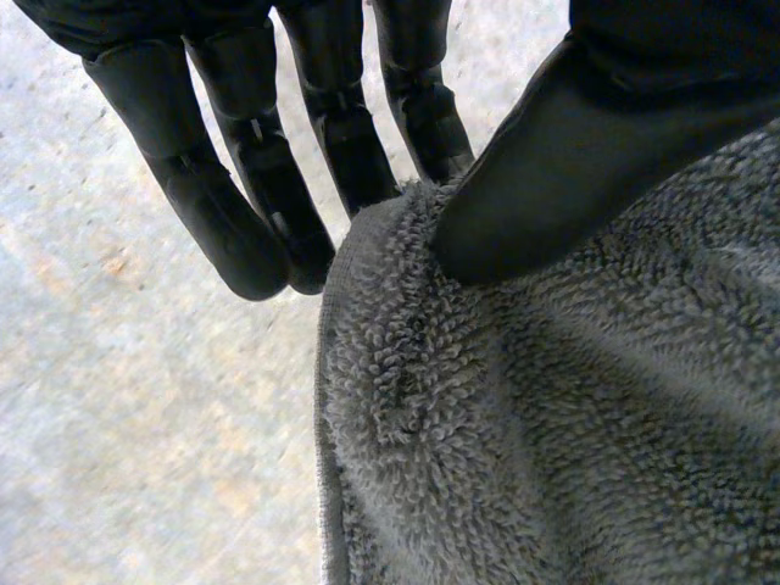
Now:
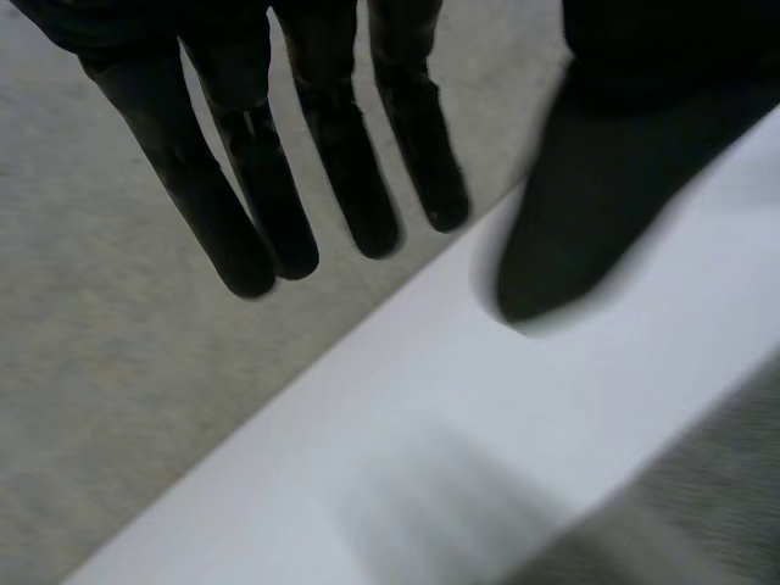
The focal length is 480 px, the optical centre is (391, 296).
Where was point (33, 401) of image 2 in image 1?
[161, 528]
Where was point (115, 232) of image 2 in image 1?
[242, 337]
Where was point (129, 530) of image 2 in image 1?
out of view
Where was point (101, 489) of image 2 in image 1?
out of view
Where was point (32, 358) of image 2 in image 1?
[161, 480]
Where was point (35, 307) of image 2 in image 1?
[166, 423]
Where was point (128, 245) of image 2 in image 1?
[255, 350]
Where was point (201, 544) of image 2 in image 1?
out of view
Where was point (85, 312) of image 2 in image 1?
[213, 426]
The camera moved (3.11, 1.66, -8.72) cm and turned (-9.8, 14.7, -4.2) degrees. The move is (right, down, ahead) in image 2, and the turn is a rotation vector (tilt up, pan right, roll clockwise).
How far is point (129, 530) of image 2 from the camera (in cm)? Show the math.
In image 1: out of view, so can't triangulate
Depth ≈ 54.1 cm
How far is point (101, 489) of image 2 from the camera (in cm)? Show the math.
In image 1: out of view, so can't triangulate
Depth ≈ 54.3 cm
